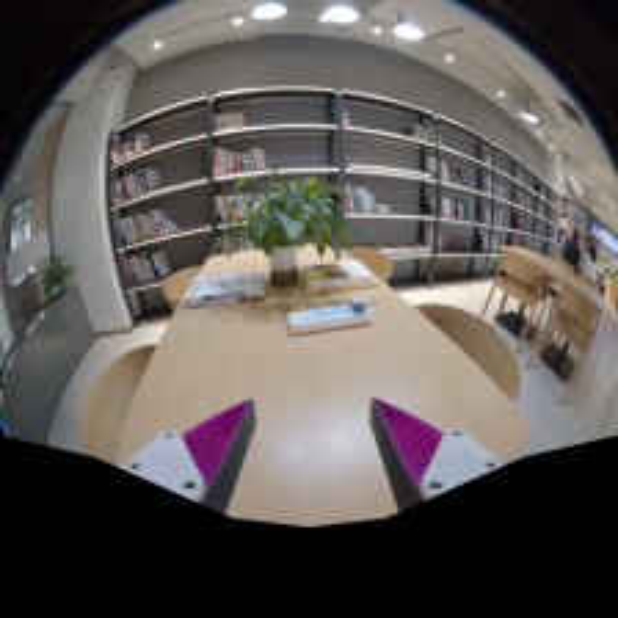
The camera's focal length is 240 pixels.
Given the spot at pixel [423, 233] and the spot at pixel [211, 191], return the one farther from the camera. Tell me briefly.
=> The spot at pixel [423, 233] is the farther one.
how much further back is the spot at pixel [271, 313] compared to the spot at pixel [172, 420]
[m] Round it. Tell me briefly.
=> The spot at pixel [271, 313] sits 0.3 m further back.
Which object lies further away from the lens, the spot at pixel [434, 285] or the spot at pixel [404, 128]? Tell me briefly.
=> The spot at pixel [434, 285] is the farther one.
